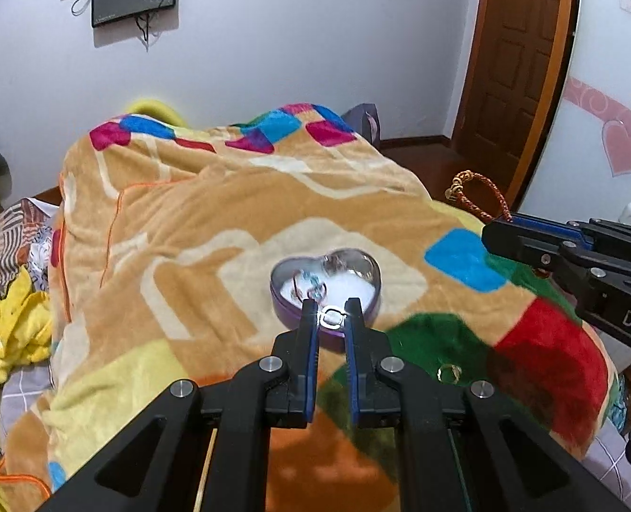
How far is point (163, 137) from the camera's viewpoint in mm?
554

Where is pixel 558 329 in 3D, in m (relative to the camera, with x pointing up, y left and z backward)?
(-0.084, -0.251, -0.219)

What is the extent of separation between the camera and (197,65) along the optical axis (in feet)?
3.477

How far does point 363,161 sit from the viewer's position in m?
0.664

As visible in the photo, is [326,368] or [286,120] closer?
[326,368]

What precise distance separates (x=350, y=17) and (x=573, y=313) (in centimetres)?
161.8

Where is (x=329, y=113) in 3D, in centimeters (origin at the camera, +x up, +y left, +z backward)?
(40.2, -3.5, -75.7)

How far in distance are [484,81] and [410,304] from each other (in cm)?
202.5

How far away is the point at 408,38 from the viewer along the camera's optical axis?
1343 millimetres

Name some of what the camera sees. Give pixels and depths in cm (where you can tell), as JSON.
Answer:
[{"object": "silver ring", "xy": [332, 317]}, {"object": "heart-shaped tin", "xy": [325, 286], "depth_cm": 26.7}, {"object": "gold ring", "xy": [449, 372]}]

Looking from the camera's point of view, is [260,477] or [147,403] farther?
[147,403]

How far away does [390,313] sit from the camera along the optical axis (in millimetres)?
258

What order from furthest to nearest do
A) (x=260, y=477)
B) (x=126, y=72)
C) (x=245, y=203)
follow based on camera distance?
(x=126, y=72), (x=245, y=203), (x=260, y=477)

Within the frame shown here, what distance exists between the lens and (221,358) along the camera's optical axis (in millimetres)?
201

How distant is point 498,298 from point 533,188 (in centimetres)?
106.8

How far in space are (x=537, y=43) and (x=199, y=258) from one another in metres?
2.013

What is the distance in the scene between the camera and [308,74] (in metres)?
1.318

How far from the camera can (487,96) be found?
4.956 ft
